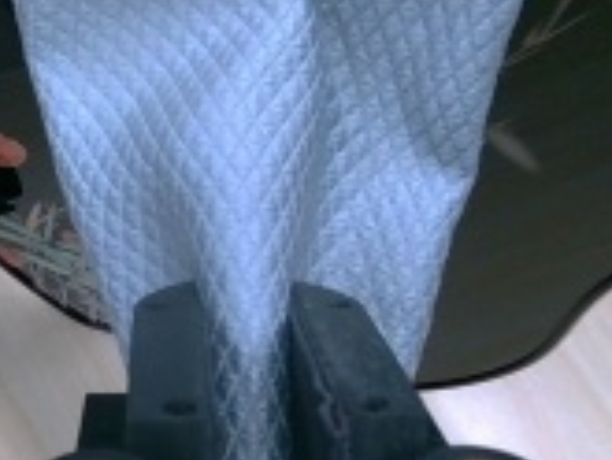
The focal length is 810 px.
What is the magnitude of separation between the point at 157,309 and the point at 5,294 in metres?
0.230

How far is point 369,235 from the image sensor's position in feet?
0.361

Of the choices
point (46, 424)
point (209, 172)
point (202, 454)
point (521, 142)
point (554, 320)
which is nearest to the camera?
point (202, 454)

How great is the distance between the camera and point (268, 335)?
3.65 inches

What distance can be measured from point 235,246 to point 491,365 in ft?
0.599

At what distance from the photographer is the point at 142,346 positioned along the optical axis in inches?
3.33

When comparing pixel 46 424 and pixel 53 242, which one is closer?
pixel 53 242

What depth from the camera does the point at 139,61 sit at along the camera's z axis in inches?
3.95

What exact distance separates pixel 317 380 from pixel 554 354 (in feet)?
0.849

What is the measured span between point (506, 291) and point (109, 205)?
0.142 meters

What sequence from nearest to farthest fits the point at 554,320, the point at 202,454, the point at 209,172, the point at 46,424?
the point at 202,454
the point at 209,172
the point at 554,320
the point at 46,424

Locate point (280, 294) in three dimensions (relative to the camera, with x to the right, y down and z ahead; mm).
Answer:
(-3, 8, 94)

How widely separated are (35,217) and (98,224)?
142 millimetres

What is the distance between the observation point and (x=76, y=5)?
100mm

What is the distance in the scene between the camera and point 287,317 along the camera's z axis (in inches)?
3.74

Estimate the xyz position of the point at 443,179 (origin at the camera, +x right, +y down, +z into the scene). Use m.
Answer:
(0.018, -0.006, 0.113)

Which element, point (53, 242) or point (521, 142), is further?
point (53, 242)

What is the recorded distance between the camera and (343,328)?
0.091m

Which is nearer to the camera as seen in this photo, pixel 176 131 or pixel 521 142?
pixel 176 131

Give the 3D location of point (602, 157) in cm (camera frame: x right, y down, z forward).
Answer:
(5.6, -1.3, 16.9)

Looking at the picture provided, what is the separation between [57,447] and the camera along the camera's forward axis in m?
0.284

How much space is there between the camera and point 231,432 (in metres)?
0.092
